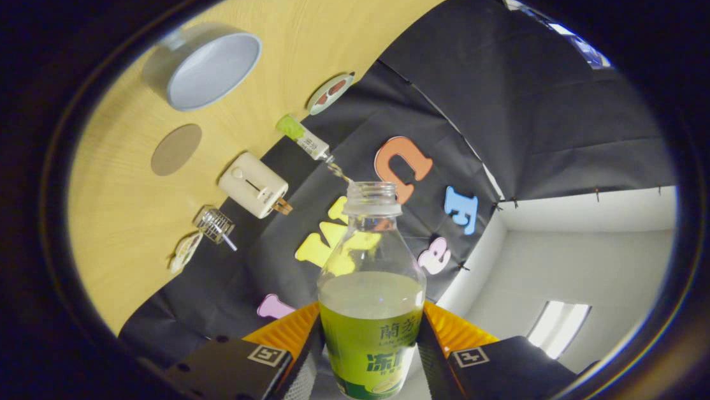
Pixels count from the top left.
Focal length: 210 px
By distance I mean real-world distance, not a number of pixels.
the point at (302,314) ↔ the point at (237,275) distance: 31 inches
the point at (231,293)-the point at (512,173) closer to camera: the point at (231,293)
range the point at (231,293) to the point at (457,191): 51 inches
